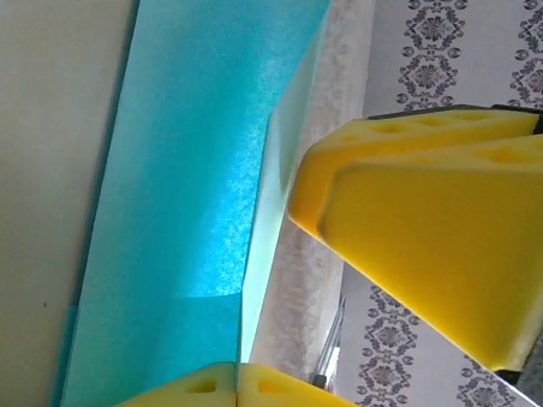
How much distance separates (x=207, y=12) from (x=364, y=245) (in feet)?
0.202

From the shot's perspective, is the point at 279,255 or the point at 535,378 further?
the point at 279,255

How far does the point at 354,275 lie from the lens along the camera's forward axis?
26.62 inches

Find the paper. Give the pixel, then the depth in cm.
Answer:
(192,163), 10.5 cm

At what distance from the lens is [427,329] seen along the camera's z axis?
0.655 m

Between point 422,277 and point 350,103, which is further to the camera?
point 350,103

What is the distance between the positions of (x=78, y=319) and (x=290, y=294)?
0.643 ft

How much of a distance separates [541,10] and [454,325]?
63.5 cm

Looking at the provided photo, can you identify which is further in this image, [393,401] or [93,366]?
[393,401]

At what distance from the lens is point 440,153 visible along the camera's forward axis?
0.292ft

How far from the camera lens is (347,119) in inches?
16.94

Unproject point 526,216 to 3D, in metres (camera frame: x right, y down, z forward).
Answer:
(0.038, 0.002, 0.074)

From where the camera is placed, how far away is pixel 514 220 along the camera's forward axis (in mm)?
74

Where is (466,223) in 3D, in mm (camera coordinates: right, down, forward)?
(31, 3, 77)

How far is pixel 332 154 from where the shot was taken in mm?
96

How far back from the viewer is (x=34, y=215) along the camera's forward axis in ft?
0.212

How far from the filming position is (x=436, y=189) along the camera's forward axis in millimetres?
79
